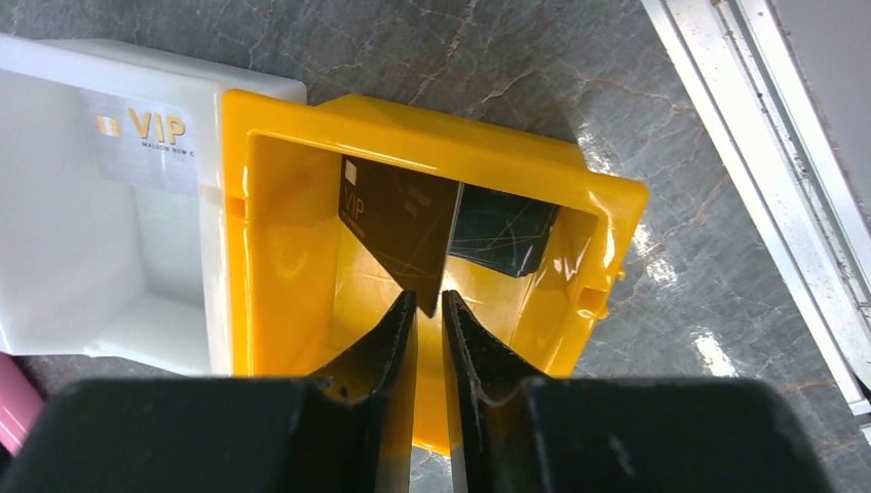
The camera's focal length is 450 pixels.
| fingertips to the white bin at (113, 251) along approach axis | 0.07 m |
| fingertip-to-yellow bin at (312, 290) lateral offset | Left: 0.06 m |
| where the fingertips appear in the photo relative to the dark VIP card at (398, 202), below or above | Below |
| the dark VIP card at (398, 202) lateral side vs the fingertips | Left |
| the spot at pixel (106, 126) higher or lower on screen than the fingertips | Higher |
